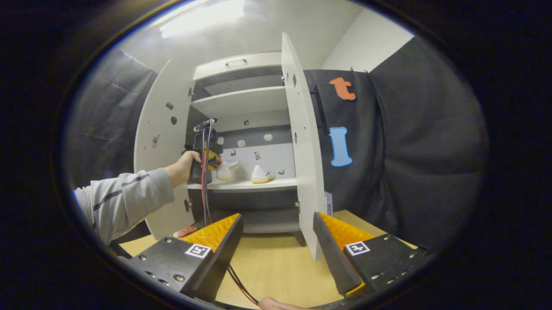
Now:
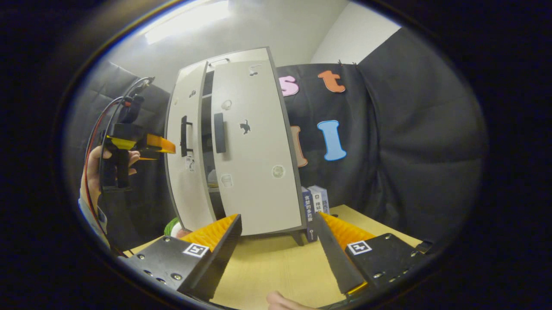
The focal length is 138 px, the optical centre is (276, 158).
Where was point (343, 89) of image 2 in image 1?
[353, 97]
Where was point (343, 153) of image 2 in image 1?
[349, 160]
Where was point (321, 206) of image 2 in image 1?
[326, 209]
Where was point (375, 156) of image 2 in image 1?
[380, 164]
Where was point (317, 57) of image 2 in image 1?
[328, 64]
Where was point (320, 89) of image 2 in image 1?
[331, 96]
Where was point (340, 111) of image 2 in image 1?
[349, 119]
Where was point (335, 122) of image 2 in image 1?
[344, 129]
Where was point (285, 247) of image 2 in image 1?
[288, 247]
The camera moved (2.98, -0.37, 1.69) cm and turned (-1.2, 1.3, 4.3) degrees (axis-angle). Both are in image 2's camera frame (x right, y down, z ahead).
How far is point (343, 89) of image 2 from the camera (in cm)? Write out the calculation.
Same point in image 1: (353, 97)
Lens distortion: too large to triangulate
Estimated depth ≈ 86.1 cm
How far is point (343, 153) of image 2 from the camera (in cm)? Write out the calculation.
Same point in image 1: (349, 160)
Lens distortion: too large to triangulate
Estimated depth ≈ 84.9 cm
